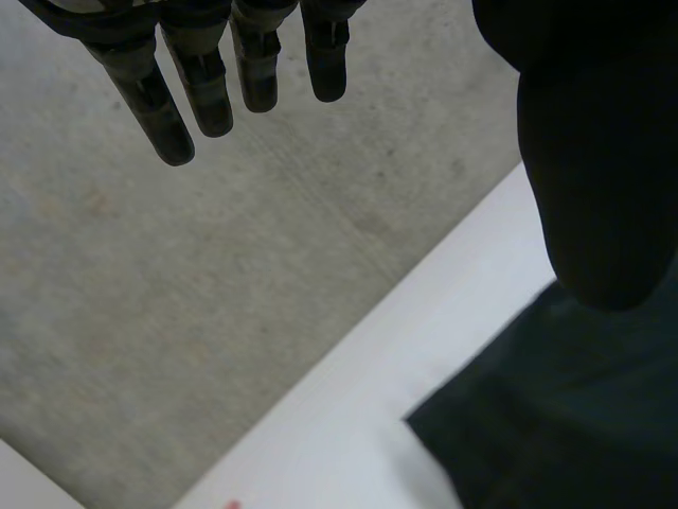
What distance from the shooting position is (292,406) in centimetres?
59.5

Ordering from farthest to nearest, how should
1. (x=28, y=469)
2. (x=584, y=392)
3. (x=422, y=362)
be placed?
(x=28, y=469), (x=422, y=362), (x=584, y=392)

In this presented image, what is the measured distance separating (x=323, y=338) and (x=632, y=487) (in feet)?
1.654

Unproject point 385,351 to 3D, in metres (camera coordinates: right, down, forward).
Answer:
(0.055, 0.115, 0.511)

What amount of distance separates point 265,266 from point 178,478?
1.152 feet

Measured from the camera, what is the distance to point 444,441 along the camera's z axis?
30.4cm

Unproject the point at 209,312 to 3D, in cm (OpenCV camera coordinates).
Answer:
(-20.0, 8.3, 63.5)

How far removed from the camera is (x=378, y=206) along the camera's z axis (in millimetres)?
684

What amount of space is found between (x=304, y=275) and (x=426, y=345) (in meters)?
0.273

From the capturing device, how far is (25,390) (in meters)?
0.588

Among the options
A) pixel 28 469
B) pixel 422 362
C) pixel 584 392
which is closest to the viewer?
pixel 584 392

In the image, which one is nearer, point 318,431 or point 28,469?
point 318,431

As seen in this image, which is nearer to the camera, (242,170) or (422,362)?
(422,362)

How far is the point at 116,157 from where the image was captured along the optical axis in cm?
60.2

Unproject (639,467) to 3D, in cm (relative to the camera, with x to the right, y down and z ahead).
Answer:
(14.6, 10.2, 20.1)

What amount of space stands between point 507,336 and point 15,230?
0.648 meters

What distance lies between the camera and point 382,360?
0.494 meters

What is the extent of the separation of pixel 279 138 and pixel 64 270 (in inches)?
14.53

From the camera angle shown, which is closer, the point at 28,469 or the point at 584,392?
the point at 584,392

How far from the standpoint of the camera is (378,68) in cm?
67.7

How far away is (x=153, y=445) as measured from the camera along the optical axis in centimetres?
62.5

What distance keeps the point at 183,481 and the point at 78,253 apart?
0.378 metres

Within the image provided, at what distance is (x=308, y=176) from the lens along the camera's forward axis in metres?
0.660
